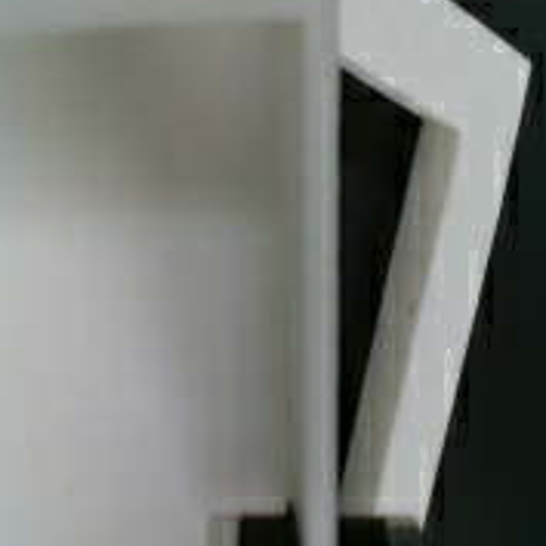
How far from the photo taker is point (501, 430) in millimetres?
216

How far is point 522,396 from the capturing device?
8.49 inches

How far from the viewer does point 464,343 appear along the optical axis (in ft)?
0.577

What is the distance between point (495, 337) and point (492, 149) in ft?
0.200

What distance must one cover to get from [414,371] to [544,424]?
86 mm

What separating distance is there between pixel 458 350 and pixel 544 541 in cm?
9.8

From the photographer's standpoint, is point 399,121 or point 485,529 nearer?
point 399,121

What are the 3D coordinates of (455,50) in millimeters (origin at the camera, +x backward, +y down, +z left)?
(-160, -41, -59)

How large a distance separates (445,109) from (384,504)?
8.2 cm

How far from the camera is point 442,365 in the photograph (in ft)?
0.577

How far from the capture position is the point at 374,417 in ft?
0.623

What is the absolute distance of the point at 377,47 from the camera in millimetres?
156

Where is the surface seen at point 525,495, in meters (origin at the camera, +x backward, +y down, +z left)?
(-0.223, 0.058, -0.116)

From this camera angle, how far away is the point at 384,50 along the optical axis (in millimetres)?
156

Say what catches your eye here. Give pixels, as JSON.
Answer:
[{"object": "narrow white strip", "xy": [322, 294]}]

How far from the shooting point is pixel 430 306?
0.565 feet

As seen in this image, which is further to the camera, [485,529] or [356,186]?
[485,529]
